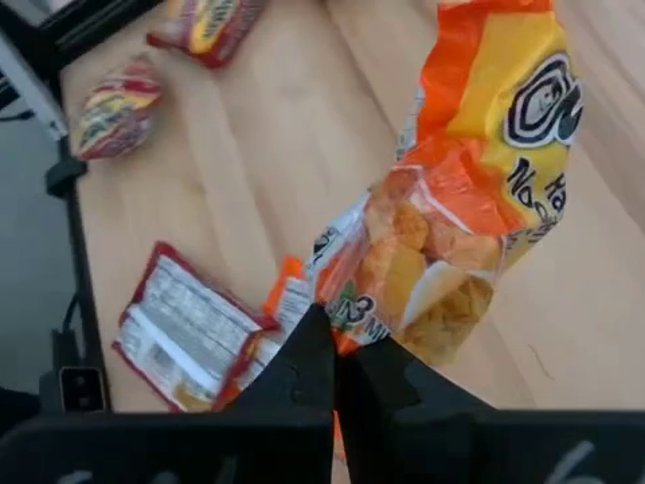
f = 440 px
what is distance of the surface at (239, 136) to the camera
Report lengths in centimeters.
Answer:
That's 42.9 cm.
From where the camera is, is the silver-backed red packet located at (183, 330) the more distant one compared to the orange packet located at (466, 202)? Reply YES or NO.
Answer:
YES
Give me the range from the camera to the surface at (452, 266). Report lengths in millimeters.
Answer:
Roughly 93 mm.
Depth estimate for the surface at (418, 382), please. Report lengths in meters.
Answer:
Its depth is about 0.067 m.
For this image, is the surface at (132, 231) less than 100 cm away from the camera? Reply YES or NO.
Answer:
YES
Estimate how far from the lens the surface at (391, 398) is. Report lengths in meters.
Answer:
0.063 m from the camera.
